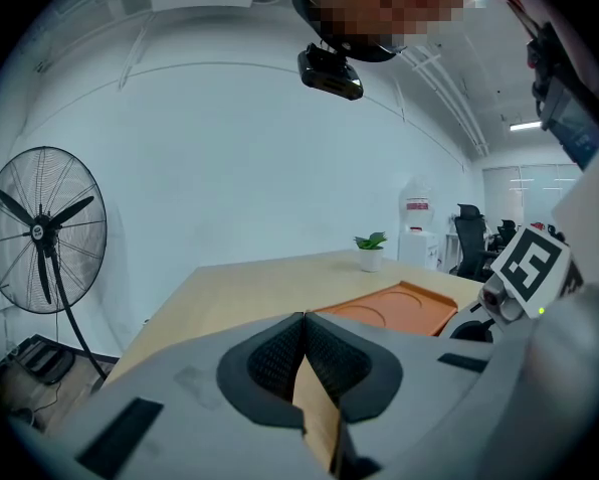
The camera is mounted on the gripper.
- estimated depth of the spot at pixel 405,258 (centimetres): 114.1
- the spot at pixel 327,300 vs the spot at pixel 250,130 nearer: spot at pixel 327,300
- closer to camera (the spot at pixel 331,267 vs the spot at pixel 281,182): spot at pixel 331,267
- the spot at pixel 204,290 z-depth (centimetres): 45.1
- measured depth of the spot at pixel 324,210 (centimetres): 92.6
